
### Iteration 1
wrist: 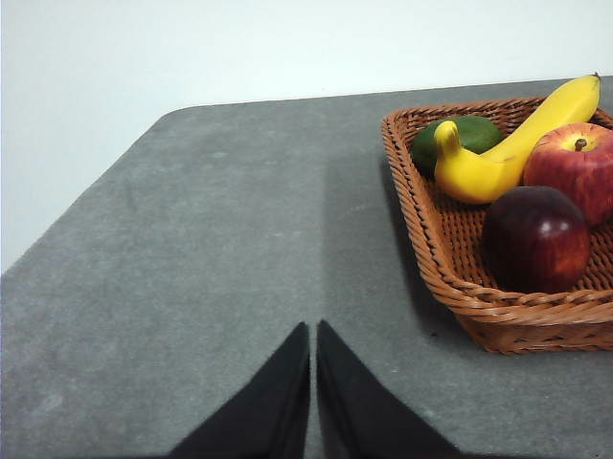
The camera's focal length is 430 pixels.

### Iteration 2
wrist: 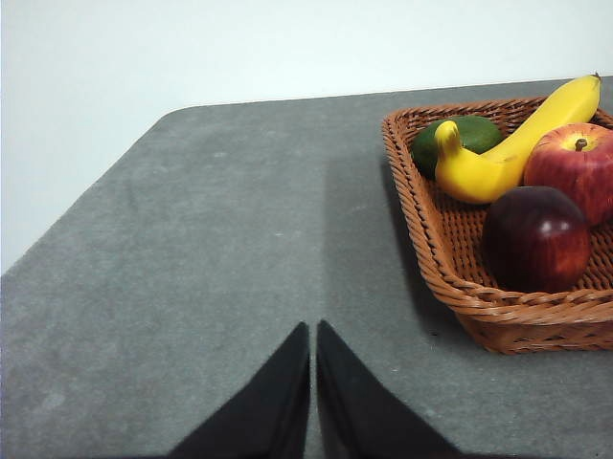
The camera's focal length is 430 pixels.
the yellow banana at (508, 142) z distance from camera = 0.370 metres
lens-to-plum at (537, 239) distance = 0.251 metres
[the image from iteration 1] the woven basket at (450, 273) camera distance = 0.219 metres
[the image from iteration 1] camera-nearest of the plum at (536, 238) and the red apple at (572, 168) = the plum
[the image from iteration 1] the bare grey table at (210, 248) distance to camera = 0.369 metres
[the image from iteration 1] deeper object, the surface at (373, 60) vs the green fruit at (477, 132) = the surface at (373, 60)
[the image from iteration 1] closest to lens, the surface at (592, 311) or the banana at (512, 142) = the surface at (592, 311)
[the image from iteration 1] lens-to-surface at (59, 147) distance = 0.760 metres
